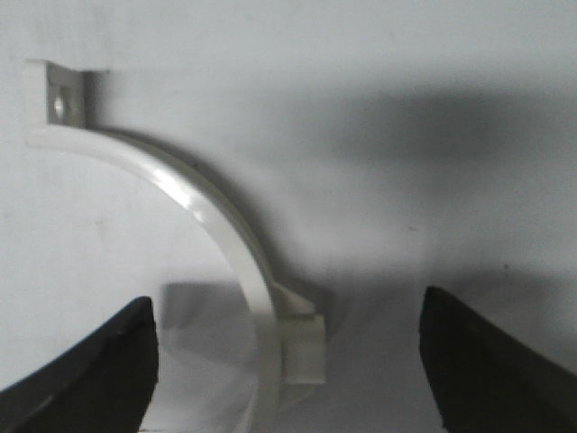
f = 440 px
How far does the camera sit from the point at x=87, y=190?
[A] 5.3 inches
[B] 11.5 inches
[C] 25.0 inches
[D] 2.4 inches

A

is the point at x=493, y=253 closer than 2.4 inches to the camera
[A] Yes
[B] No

B

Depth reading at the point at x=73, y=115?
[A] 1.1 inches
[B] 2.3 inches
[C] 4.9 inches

C

